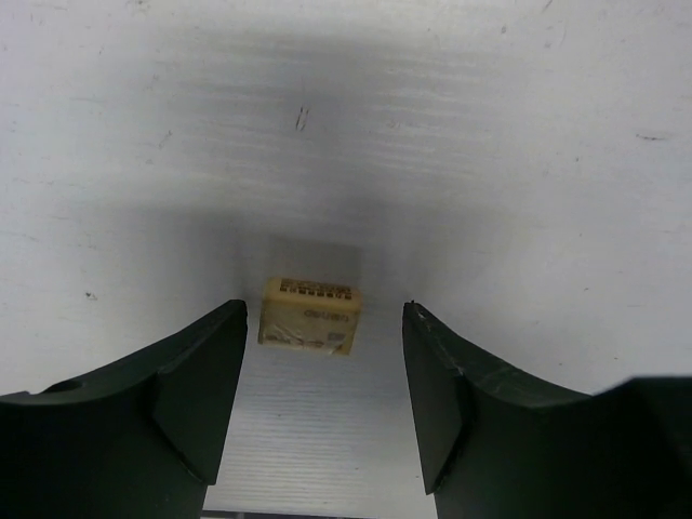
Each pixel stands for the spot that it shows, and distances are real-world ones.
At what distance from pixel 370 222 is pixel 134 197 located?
7.4cm

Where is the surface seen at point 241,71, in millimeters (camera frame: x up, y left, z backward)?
(52, 26, -114)

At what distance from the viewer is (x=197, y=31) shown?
10.9 cm

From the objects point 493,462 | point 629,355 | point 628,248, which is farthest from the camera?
point 629,355

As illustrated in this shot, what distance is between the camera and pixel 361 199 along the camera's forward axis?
13.3 cm

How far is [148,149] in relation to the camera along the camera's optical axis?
124mm

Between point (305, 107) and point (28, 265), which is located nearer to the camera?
point (305, 107)

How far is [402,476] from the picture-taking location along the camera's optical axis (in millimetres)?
207

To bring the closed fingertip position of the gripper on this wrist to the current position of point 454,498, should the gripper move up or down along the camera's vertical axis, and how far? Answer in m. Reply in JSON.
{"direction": "down", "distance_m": 0.030}

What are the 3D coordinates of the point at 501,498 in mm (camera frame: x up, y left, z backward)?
(-36, -25, -64)

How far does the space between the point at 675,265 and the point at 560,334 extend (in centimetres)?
4.5

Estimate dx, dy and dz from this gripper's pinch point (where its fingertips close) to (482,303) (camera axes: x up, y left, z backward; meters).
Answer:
(0.002, -0.058, -0.005)

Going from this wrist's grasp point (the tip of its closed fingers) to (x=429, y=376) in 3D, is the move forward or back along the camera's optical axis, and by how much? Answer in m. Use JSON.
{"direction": "back", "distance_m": 0.049}

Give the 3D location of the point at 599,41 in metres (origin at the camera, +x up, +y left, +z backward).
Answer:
(0.059, -0.069, -0.111)

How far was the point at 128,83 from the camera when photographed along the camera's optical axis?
0.377ft

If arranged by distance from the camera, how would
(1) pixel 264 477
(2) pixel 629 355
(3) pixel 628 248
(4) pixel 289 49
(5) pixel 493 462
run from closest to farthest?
(5) pixel 493 462
(4) pixel 289 49
(3) pixel 628 248
(2) pixel 629 355
(1) pixel 264 477

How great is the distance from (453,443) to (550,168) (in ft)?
0.297

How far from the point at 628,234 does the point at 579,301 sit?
2.9 centimetres

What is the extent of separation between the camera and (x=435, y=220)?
137mm

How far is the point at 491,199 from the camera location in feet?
0.438

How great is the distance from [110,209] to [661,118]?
168mm

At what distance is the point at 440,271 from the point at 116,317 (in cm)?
11.9

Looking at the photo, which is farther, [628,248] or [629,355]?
[629,355]

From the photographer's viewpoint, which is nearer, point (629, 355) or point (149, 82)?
point (149, 82)

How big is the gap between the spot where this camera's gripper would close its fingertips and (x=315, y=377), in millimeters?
38

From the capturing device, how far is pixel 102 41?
110mm

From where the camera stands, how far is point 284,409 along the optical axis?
0.182 metres
